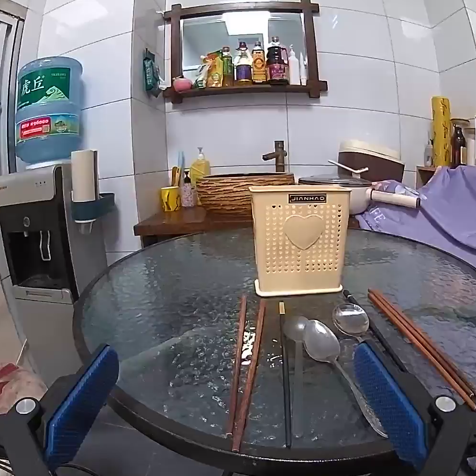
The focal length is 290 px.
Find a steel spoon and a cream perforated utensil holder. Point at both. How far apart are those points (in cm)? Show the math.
Steel spoon: pixel (325, 345), depth: about 28.1 cm
Cream perforated utensil holder: pixel (299, 241), depth: about 40.2 cm
Difference across the image: about 11.2 cm
Depth difference = 40.2 - 28.1 = 12.1 cm
Total distance = sqrt(difference across the image^2 + depth difference^2) = sqrt(11.2^2 + 12.1^2) = 16.5 cm
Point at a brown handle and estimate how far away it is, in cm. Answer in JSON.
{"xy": [422, 348], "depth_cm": 26.5}
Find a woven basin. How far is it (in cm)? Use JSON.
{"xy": [233, 189], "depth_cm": 97.3}
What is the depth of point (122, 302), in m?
0.43
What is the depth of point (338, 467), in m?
0.16
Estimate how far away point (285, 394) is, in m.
0.24
